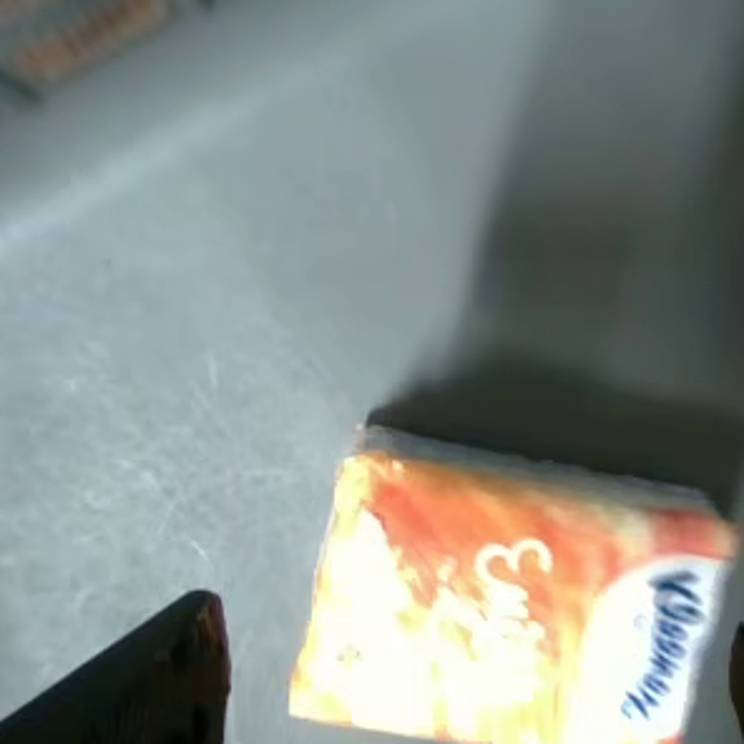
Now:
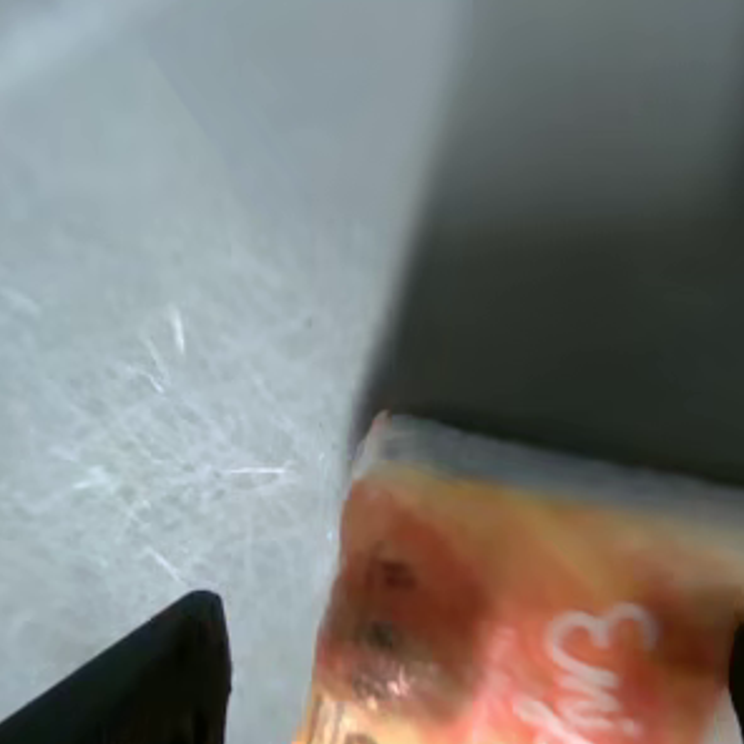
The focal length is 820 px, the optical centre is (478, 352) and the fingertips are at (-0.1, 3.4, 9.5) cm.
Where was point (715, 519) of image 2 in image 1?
[593, 488]
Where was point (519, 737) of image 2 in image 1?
[459, 638]
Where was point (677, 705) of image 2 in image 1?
[567, 611]
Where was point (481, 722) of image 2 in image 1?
[433, 627]
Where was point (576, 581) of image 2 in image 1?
[497, 526]
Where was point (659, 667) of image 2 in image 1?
[554, 584]
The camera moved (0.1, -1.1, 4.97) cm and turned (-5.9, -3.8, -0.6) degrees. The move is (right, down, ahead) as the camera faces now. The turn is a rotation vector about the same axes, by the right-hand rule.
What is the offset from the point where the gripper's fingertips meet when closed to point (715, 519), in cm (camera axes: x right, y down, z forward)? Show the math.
In image 1: (593, 488)
Lens distortion: small
Corrected for the turn = (593, 488) rotated by (5.9, 3.8, 0.6) degrees = (646, 405)
Parallax in y = 405 - 519 = -114 px
Pixels from centre = 405 - 352 = 53 px
Depth = (focal length * move down - pixels from centre * move ahead) / parallax = (820 * (-1.1) - 53 * 4.97) / (-114) = (-902 - 263.41) / (-114) = -1165.41 / (-114) = 10.2 cm
Right of the camera = (x - centre x) * depth / focal length = (715 - 478) * 10.2 / 820 = 2.9 cm
Down from the camera = (y - centre y) * depth / focal length = (519 - 352) * 10.2 / 820 = 2.1 cm
From the fingertips = (right, down, depth) - fingertips = (2.9, 2.1, 10.2) - (-0.1, 3.4, 9.5) = (3.0, -1.3, 0.7) cm
Between the fingers? maybe
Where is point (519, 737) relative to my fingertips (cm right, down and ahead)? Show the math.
In image 1: (459, 638)
Lens distortion: small
Corrected for the turn = (459, 638) rotated by (5.9, 3.8, 0.6) degrees = (511, 546)
Parallax in y = 546 - 737 = -191 px
Pixels from centre = 546 - 352 = 194 px
Depth = (focal length * move down - pixels from centre * move ahead) / parallax = (820 * (-1.1) - 194 * 4.97) / (-191) = (-902 - 964.18) / (-191) = -1866.18 / (-191) = 9.8 cm
Right of the camera = (x - centre x) * depth / focal length = (519 - 478) * 9.8 / 820 = 0.5 cm
Down from the camera = (y - centre y) * depth / focal length = (737 - 352) * 9.8 / 820 = 4.6 cm
From the fingertips = (right, down, depth) - fingertips = (0.5, 4.6, 9.8) - (-0.1, 3.4, 9.5) = (0.6, 1.2, 0.3) cm
Between the fingers? maybe
